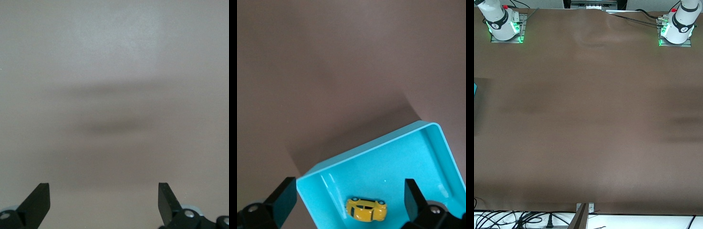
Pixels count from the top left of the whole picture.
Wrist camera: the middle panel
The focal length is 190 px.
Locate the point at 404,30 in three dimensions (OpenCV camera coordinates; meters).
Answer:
(0.124, -0.197, 0.422)

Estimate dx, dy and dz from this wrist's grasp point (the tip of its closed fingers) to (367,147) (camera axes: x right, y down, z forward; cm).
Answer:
(3.5, 1.0, 22.7)

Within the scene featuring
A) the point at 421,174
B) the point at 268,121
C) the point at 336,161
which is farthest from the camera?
the point at 268,121

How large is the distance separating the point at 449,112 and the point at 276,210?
0.425 meters

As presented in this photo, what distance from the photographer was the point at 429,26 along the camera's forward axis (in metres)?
0.414

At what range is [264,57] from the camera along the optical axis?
47.5 cm

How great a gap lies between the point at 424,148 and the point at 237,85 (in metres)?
0.504

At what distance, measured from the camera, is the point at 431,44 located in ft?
1.370

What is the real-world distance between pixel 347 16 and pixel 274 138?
35.6 cm

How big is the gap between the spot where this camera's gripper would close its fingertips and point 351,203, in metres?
0.350

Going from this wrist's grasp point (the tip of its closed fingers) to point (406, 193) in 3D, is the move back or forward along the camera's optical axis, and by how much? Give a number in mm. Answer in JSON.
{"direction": "back", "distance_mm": 27}

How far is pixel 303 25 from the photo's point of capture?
0.452 metres

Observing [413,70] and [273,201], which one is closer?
[273,201]

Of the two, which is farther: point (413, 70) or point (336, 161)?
point (413, 70)

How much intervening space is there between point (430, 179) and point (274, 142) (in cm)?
41.7

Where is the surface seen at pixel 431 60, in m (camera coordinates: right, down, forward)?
(0.189, -0.127, 0.422)

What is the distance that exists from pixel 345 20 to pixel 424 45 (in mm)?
194

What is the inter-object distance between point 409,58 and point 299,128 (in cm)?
32.5

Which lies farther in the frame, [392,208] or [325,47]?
[392,208]

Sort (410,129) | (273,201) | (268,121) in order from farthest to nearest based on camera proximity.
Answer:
(268,121), (410,129), (273,201)

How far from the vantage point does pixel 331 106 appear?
467 mm

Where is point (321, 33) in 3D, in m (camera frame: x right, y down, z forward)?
(-0.072, -0.196, 0.449)

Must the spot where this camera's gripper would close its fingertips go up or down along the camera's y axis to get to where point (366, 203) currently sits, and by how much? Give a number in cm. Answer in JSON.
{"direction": "down", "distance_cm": 16.7}

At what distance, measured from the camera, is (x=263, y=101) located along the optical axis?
0.489 metres

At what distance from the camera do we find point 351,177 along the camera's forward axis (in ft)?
1.589

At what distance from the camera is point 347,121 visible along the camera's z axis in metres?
0.466

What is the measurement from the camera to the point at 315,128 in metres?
0.479
